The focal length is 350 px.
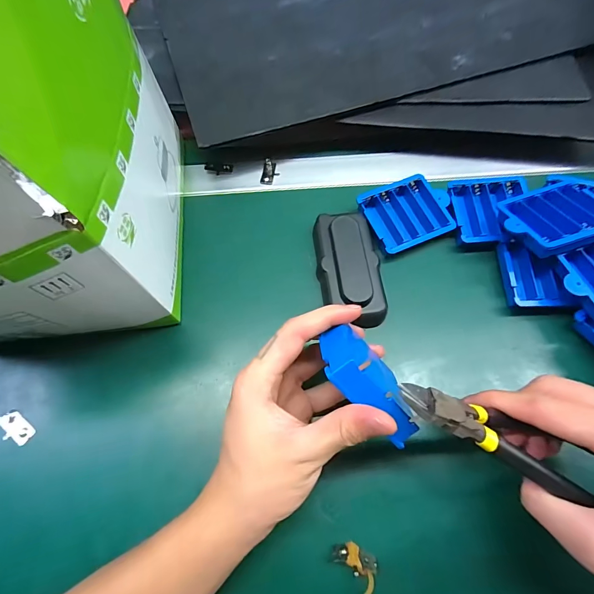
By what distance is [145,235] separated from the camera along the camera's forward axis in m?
0.238

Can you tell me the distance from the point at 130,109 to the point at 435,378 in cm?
28.4

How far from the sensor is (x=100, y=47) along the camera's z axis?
0.617 feet

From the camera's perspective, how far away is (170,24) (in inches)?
15.38

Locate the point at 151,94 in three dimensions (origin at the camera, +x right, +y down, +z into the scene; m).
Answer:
(-0.108, -0.151, 0.264)

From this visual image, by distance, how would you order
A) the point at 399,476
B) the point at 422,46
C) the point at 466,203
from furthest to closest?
1. the point at 422,46
2. the point at 466,203
3. the point at 399,476

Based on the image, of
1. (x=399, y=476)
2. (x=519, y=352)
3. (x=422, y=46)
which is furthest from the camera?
(x=422, y=46)

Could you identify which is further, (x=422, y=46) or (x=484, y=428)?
(x=422, y=46)

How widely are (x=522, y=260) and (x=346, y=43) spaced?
0.916ft

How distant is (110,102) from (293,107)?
0.189 m

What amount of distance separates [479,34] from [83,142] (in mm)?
407

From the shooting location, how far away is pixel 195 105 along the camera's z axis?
0.335 m

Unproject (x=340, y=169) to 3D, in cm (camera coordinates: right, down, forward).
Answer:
(4.6, -13.4, 37.2)

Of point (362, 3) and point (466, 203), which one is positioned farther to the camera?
point (362, 3)

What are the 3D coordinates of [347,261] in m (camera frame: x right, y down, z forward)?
(0.042, -0.029, 0.291)

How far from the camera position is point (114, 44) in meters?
0.205

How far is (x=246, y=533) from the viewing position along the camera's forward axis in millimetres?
189

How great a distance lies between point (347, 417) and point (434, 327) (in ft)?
0.491

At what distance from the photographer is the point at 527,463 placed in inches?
7.10

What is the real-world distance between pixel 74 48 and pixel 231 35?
26.8 cm

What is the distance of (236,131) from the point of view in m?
0.327

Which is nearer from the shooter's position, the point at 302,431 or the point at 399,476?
the point at 302,431

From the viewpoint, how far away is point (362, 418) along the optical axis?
0.177 m
